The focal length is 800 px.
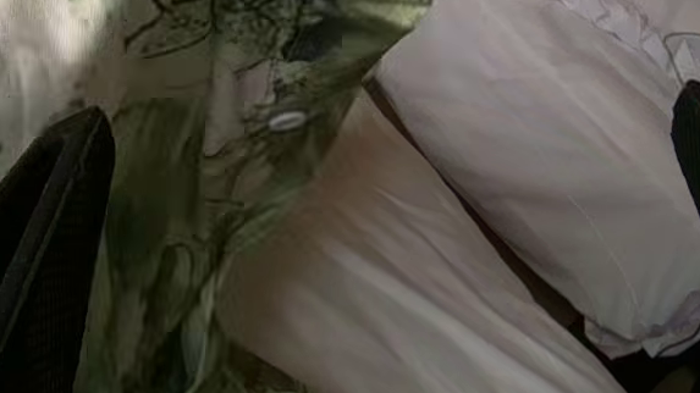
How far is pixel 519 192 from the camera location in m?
1.334

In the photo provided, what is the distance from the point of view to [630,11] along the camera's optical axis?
4.378ft

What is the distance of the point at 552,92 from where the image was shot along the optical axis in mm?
1243

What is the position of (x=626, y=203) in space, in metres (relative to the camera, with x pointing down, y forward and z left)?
(0.009, 1.181, -0.404)

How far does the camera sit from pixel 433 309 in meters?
0.661

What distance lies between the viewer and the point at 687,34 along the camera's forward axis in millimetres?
1334

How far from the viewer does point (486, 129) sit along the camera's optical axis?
1.357 metres

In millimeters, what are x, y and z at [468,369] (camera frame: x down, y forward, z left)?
(136, 638, -92)

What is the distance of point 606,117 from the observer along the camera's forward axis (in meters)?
1.204

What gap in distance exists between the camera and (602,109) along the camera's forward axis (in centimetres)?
121.0

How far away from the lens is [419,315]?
0.649 m
